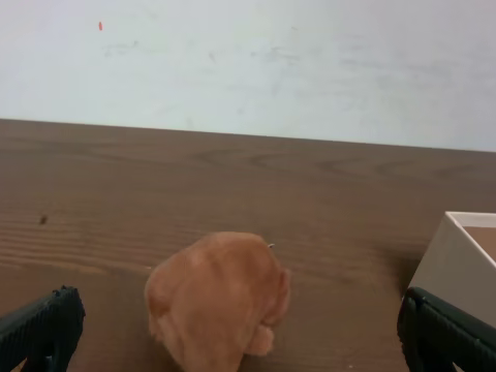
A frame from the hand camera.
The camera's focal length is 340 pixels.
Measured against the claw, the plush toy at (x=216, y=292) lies left.
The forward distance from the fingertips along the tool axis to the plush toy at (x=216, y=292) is 91 millimeters.
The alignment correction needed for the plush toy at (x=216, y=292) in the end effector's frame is 11 millimeters left and 82 millimeters down.
